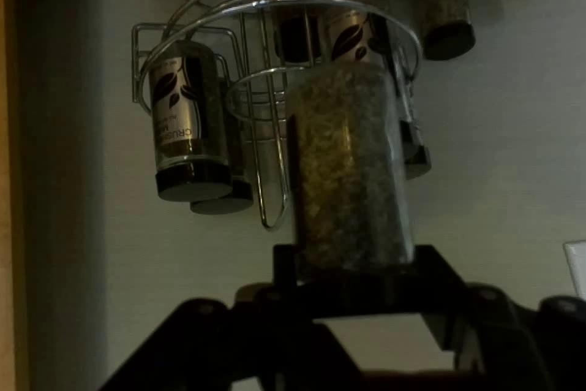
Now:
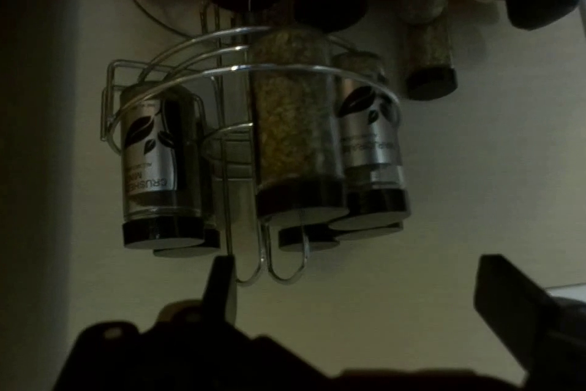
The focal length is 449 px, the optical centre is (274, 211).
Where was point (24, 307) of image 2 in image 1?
[63, 268]
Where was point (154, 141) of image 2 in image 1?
[178, 94]
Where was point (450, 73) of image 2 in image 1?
[467, 28]
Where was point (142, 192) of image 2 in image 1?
[169, 143]
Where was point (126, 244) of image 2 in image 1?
[160, 192]
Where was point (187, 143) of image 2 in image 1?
[210, 97]
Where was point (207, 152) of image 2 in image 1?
[230, 106]
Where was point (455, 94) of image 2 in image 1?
[474, 51]
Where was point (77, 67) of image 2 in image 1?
[103, 41]
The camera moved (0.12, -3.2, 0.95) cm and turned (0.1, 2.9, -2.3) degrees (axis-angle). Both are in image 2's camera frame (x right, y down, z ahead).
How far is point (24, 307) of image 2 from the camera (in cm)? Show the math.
In image 1: (63, 268)
Lens distortion: small
With the camera's turn undone = (63, 268) rotated by (-0.1, -2.9, 2.3) degrees = (32, 261)
Disparity in y = 261 − 307 = -46 px
Pixels from centre = 261 − 211 = 50 px
Depth = (focal length × move down − pixels from centre × move ahead) ÷ disparity = (449 × (-3.2) − 50 × 0.95) ÷ (-46) = (-1436.8 − 47.5) ÷ (-46) = -1484.3 ÷ (-46) = 32.3 cm
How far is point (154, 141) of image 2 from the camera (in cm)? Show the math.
In image 1: (178, 94)
Lens distortion: small
With the camera's turn undone = (178, 94) rotated by (-0.1, -2.9, 2.3) degrees = (159, 89)
Disparity in y = 89 − 141 = -52 px
Pixels from centre = 89 − 211 = -122 px
Depth = (focal length × move down − pixels from centre × move ahead) ÷ disparity = (449 × (-3.2) − (-122) × 0.95) ÷ (-52) = (-1436.8 − (-115.9)) ÷ (-52) = -1320.9 ÷ (-52) = 25.4 cm
